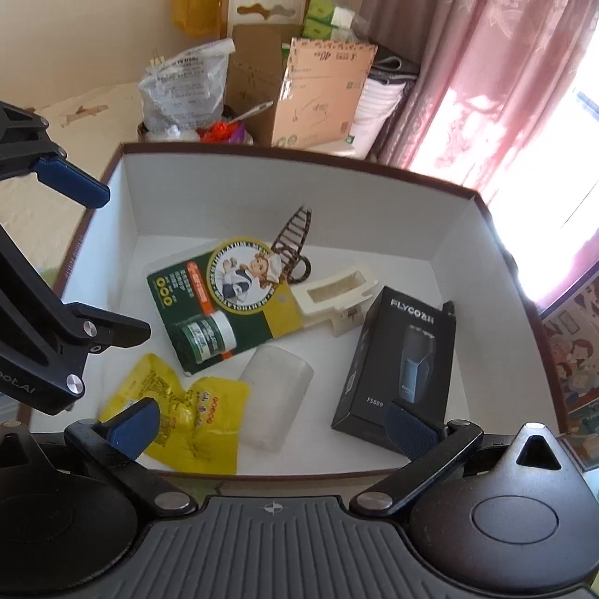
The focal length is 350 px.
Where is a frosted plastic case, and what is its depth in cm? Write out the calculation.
Location: (274, 396)
Edges: (246, 445), (288, 351)
Span in the image = sqrt((288 - 246)^2 + (445 - 351)^2) = 103 px
True span: about 8.0 cm
Depth = focal length * true span / span in the image = 350 * 8.0 / 103 = 27.2 cm
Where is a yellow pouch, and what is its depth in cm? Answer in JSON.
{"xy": [191, 415], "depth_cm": 23.9}
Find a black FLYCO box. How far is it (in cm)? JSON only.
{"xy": [403, 364], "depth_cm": 25.7}
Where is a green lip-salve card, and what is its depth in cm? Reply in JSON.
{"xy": [223, 300], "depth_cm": 28.5}
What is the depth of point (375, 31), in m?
1.152
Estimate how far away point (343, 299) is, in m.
0.303
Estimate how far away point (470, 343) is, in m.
0.296
